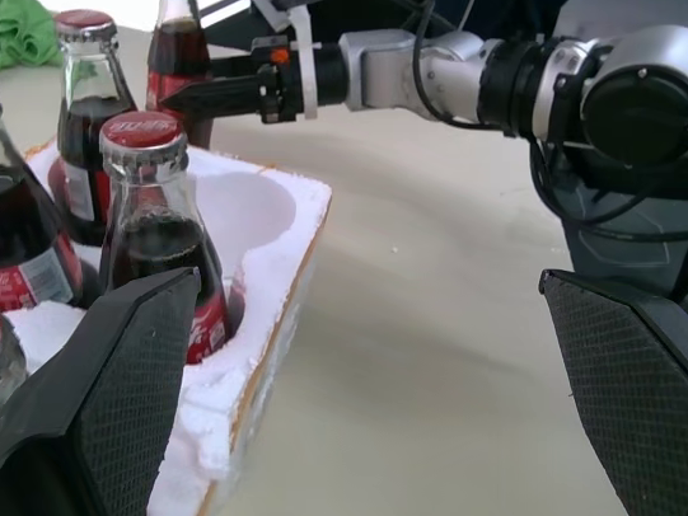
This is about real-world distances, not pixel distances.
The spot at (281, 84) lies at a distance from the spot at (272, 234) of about 15 cm.
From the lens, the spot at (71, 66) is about 24 cm away.
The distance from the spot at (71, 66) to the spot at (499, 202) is 40 cm.
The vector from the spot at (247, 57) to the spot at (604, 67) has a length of 25 cm.
